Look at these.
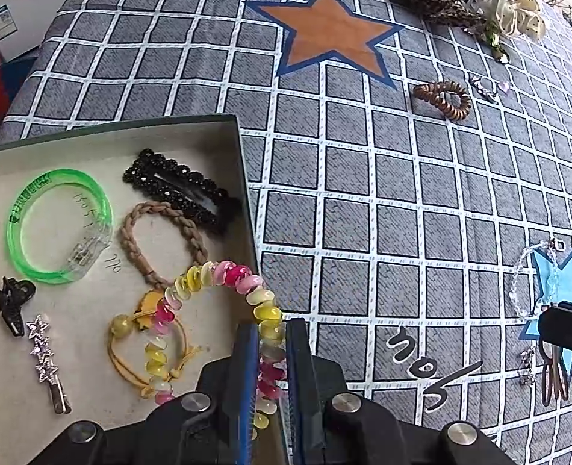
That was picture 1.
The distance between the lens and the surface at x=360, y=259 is 0.251 metres.
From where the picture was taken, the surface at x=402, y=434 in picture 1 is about 0.067 metres away.
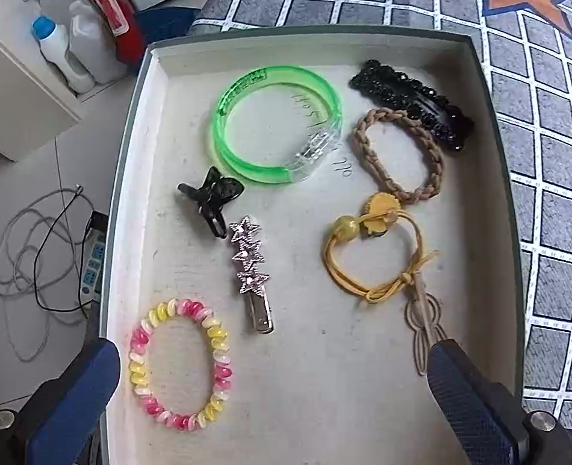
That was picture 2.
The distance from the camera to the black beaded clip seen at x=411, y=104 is 0.208 metres.
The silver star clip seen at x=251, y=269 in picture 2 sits 0.194 metres from the camera.
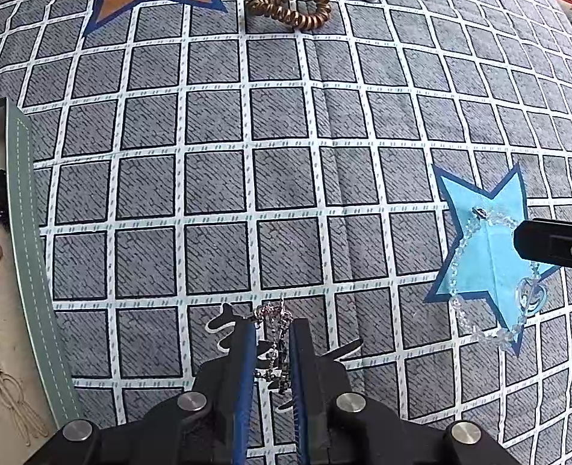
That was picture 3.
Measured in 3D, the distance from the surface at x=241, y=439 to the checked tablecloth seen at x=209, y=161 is 0.165 metres.
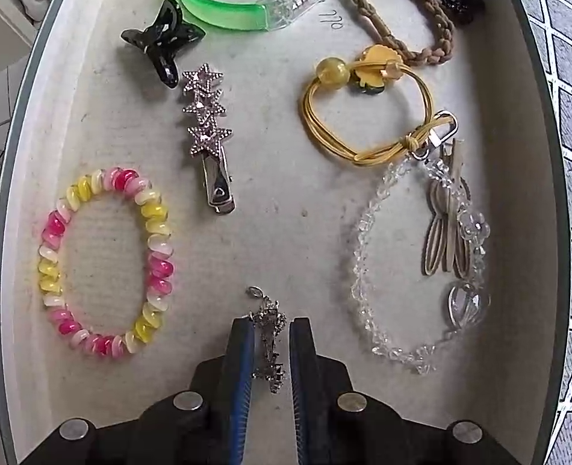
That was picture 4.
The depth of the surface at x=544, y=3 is 0.167 metres.
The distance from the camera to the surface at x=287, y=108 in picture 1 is 0.279 metres.
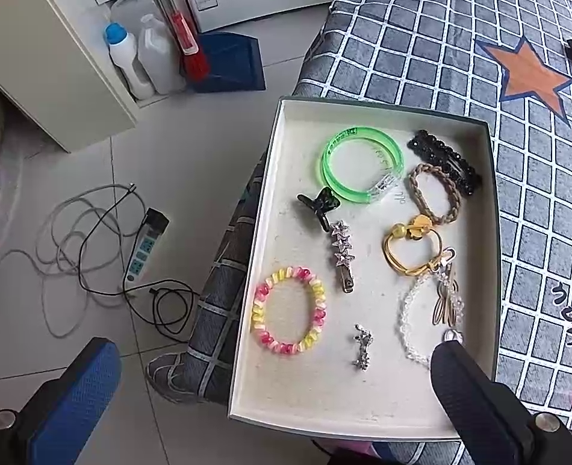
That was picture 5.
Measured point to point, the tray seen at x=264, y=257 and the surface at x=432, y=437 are 0.214 metres apart.
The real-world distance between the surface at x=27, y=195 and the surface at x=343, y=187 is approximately 1.169 metres.
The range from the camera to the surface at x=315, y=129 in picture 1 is 0.279 metres.
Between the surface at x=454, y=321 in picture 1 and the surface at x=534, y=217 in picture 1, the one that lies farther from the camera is the surface at x=534, y=217 in picture 1.
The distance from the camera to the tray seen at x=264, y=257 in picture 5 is 0.332 metres.
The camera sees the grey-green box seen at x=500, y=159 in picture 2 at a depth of 0.176 metres.
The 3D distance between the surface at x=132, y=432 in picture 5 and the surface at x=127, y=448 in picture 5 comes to 0.050 metres.
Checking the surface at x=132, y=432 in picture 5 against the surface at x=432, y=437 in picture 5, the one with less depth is the surface at x=432, y=437 in picture 5.
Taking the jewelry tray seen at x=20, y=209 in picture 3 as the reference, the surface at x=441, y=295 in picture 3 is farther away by 0.052 metres.
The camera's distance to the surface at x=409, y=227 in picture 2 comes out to 0.199 metres.
